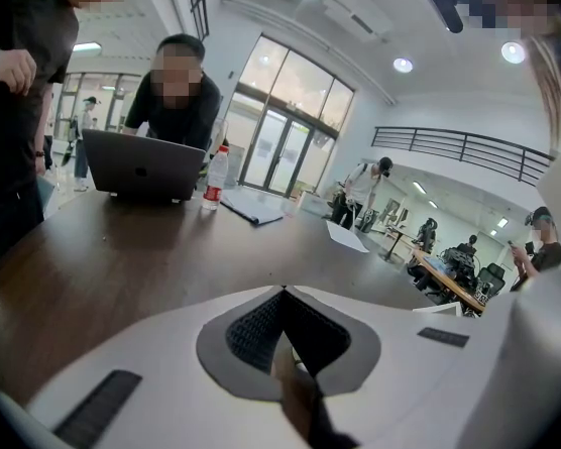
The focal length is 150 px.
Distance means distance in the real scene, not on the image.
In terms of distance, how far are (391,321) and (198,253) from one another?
354 millimetres

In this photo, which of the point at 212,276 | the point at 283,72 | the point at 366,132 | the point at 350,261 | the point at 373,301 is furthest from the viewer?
the point at 366,132

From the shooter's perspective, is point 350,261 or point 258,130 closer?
point 350,261

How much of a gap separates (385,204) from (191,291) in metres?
6.795

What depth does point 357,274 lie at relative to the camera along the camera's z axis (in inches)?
18.54

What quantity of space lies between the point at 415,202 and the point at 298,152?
463.6 cm

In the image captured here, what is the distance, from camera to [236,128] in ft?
10.981

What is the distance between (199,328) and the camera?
5.4 cm

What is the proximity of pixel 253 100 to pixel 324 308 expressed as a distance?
444.3 centimetres

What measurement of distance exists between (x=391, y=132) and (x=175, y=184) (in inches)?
226.52

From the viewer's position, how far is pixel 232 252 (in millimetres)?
369

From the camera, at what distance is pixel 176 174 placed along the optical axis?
35.2 cm

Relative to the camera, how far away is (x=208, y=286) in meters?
0.258

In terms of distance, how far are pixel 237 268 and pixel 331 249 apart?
39.2 centimetres

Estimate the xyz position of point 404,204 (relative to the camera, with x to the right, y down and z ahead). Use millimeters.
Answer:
(4683, -691, 4815)

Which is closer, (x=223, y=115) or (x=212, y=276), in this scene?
(x=212, y=276)

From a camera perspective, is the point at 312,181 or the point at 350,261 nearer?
the point at 350,261

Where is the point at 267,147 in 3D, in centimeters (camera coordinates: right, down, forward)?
(-35.1, -210.5, 387.1)

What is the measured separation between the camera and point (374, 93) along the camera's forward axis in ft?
11.394

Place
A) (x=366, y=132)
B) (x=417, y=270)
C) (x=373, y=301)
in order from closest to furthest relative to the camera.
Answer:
(x=373, y=301) → (x=417, y=270) → (x=366, y=132)

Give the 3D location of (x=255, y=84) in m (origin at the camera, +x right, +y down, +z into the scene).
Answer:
(-0.631, -3.489, 2.900)

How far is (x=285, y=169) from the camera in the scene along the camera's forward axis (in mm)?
4308

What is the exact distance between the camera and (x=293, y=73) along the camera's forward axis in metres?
2.976
